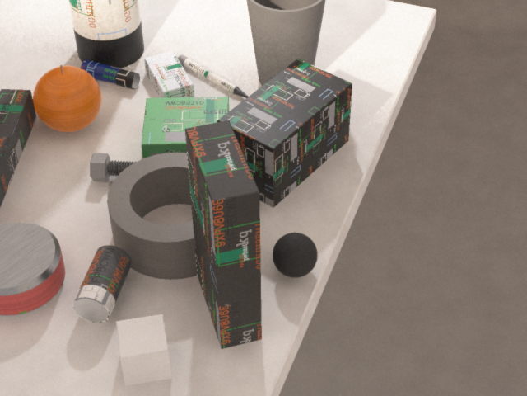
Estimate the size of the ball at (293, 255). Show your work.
Physical size ≈ 3.9 cm
Edge pixels: (272, 255), (317, 255)
Size in the image = 317 − 272 = 45 px
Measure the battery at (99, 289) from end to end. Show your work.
Physical size ≈ 6.8 cm
Edge pixels: (86, 320), (118, 248)
Size in the image = √((118 − 86)² + (320 − 248)²) = 79 px
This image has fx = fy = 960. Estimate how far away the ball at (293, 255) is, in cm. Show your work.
Depth = focal length × physical size ÷ size in the image = 960 × 3.9 ÷ 45 = 83.2 cm
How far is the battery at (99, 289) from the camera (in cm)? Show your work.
Depth = focal length × physical size ÷ size in the image = 960 × 6.8 ÷ 79 = 82.6 cm
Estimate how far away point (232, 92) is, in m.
1.04
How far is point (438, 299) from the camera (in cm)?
192.1
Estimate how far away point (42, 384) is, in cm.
77.5
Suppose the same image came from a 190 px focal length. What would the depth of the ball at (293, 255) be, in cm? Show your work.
Depth = focal length × physical size ÷ size in the image = 190 × 3.9 ÷ 45 = 16.5 cm
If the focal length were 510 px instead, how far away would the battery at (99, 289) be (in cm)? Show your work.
Depth = focal length × physical size ÷ size in the image = 510 × 6.8 ÷ 79 = 43.9 cm
